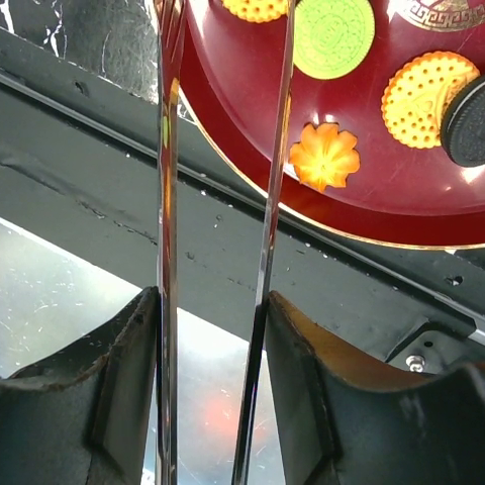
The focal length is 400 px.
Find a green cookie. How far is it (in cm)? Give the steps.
Location: (334, 36)
Edges: (294, 39), (372, 39)
Size in the image = 372 - 294 = 78 px
Real size ≈ 4.0 cm
Distance = focal length * real size / size in the image = 400 * 4.0 / 78 = 20.5 cm
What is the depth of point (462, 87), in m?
0.198
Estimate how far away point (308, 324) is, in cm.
10.6
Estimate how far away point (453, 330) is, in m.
0.295
